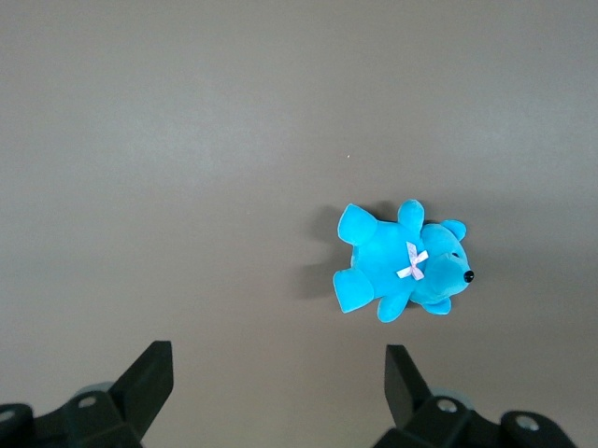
viewer distance to the surface at <514, 151>: 513 mm.
depth at the surface at <338, 339>: 573 mm.
depth to the surface at <96, 315>: 583 mm.
Euclidean distance the surface at <442, 196> to the surface at <514, 151>: 118 mm.
range to the surface at <442, 196>: 524 mm.
the surface at <468, 231> z-depth: 535 mm.
real distance the surface at <468, 231> to the surface at <409, 294>: 130 mm.
